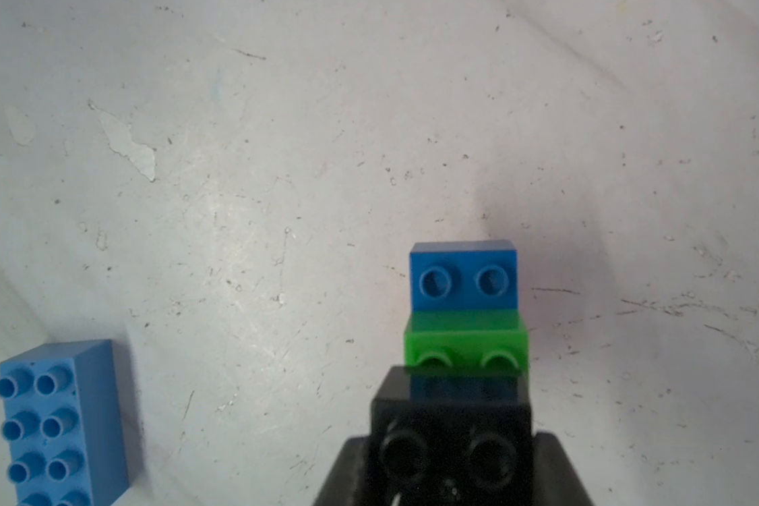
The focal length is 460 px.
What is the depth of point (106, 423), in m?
0.193
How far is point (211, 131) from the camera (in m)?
0.191
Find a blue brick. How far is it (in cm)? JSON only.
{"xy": [56, 386], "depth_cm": 17.6}
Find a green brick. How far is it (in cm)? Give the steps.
Position in the image: (478, 338)
Opposite edges: (404, 340), (528, 340)
Apparent size = 528 − 404 = 124 px
Physical size ≈ 3.1 cm
Depth = focal length × physical size ÷ apparent size = 460 × 3.1 ÷ 124 = 11.5 cm
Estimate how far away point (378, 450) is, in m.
0.089
